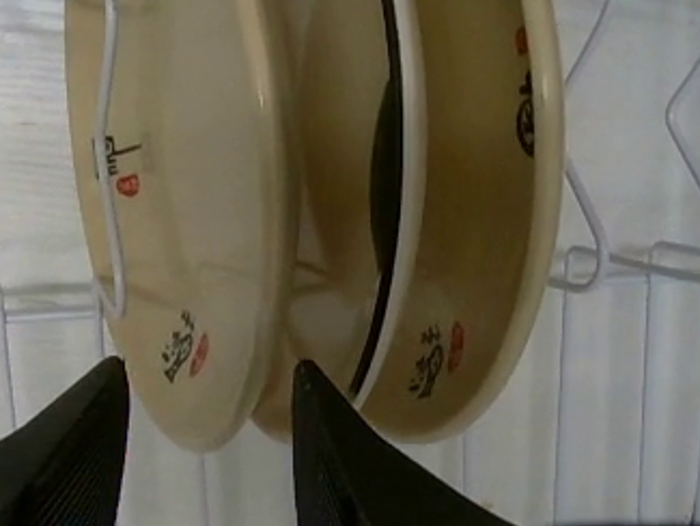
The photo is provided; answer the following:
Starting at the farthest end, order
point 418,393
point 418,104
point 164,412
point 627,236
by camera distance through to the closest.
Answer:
point 627,236 > point 164,412 > point 418,393 > point 418,104

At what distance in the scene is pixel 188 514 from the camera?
30.5 centimetres

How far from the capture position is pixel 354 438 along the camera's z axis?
0.351 ft

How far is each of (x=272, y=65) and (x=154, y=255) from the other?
0.113 meters

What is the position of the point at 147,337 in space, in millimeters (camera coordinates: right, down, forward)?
(-59, 22, 240)

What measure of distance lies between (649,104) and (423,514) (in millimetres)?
248

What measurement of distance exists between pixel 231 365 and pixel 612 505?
20.1cm

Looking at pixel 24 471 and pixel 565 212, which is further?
pixel 565 212

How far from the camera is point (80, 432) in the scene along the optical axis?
0.338 feet

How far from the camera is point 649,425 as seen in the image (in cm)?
32.3

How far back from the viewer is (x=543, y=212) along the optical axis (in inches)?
5.85

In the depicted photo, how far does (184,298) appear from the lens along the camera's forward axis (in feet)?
0.731

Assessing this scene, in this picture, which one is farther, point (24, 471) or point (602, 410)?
point (602, 410)

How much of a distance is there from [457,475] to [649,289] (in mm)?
95

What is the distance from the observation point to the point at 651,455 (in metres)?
0.326

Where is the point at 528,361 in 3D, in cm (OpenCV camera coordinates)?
(6.3, 3.5, 31.2)

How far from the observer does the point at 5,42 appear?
264mm

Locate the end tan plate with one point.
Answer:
(184, 121)
